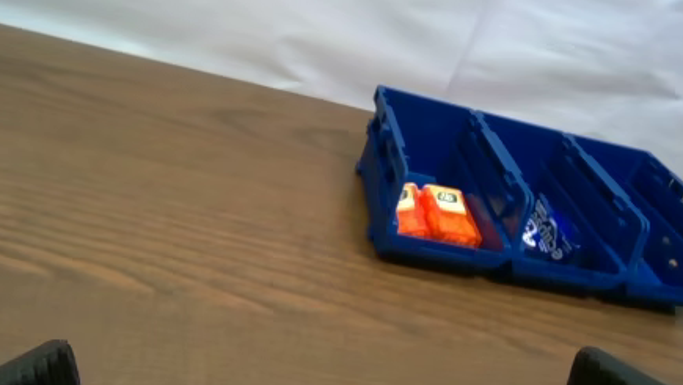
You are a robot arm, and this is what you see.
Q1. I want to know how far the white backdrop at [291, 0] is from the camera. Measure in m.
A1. 0.553m

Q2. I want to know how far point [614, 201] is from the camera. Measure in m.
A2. 0.424m

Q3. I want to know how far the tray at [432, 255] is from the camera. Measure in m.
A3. 0.382m

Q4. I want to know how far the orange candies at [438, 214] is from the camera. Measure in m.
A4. 0.412m

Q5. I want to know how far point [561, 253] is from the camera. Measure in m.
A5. 0.429m

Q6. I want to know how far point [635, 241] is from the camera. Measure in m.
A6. 0.399m

